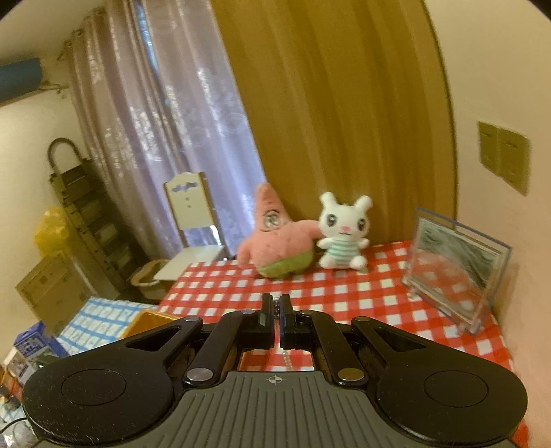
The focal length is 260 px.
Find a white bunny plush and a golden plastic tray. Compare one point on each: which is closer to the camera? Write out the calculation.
White bunny plush: pixel (343, 224), depth ≈ 59.7 cm
Golden plastic tray: pixel (148, 319), depth ≈ 52.6 cm
Depths: 52.6 < 59.7
Closer to the camera: golden plastic tray
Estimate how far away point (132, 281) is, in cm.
197.6
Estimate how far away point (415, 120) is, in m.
0.499
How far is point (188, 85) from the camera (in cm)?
139.6
